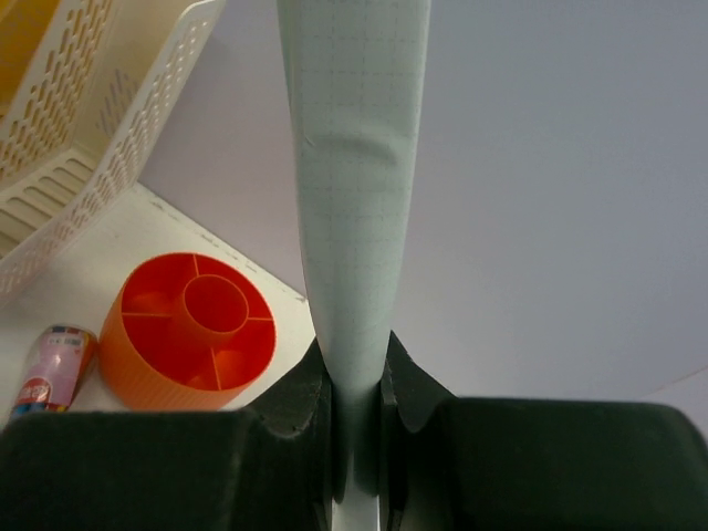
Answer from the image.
between the sheet located at column 354, row 166 and the surface at column 635, row 299 which is further from camera
(a) the sheet located at column 354, row 166
(b) the surface at column 635, row 299
=> (b) the surface at column 635, row 299
Does the surface at column 507, row 335 or the surface at column 578, row 52 sit farther from the camera?
(a) the surface at column 578, row 52
(b) the surface at column 507, row 335
=> (b) the surface at column 507, row 335
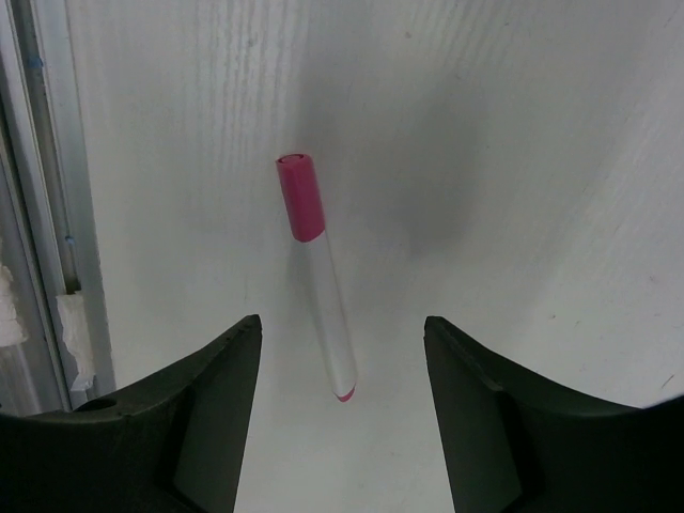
between the surface at column 351, row 414 and the desk located at column 513, row 160 which is further from camera
(a) the surface at column 351, row 414
(b) the desk located at column 513, row 160
=> (a) the surface at column 351, row 414
Does the surface at column 301, row 47 or the metal rail located at column 43, row 214 sit farther from the camera?
(a) the metal rail located at column 43, row 214
(b) the surface at column 301, row 47
=> (a) the metal rail located at column 43, row 214
